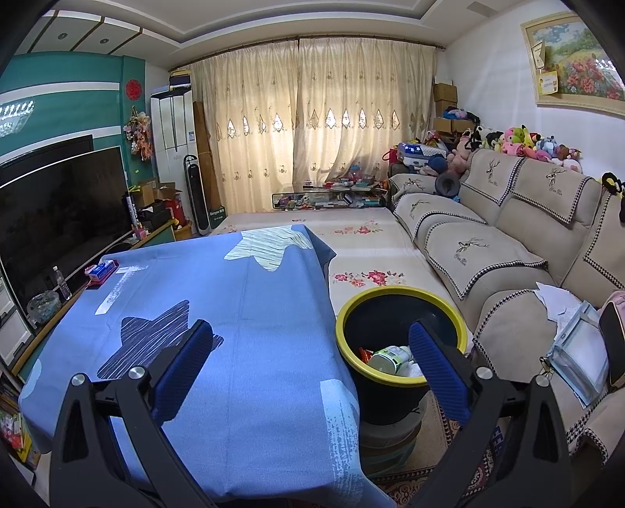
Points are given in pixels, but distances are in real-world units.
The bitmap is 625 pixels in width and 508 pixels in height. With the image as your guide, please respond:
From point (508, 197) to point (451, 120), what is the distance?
1128 mm

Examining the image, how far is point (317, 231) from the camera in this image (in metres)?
2.002

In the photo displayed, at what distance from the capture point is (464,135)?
5.862 feet

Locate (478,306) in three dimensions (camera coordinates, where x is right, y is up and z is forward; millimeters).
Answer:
(689, -208, 799)

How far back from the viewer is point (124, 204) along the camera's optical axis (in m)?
1.681

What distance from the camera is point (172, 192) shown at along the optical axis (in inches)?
86.06

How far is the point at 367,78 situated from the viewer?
2.172m

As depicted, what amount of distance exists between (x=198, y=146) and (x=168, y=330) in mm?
2767

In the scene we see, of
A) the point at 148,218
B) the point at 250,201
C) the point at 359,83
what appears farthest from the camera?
the point at 250,201

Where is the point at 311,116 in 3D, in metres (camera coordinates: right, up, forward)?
(0.005, 1.641, 2.491)

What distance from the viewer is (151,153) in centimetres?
205.0

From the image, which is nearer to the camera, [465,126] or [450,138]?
[465,126]

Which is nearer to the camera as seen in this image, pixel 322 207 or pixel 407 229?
pixel 407 229

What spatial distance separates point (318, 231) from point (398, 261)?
0.779 metres

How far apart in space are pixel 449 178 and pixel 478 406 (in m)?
2.253

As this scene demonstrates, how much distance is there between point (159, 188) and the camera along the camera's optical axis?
2010mm

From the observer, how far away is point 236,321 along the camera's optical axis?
1.133ft
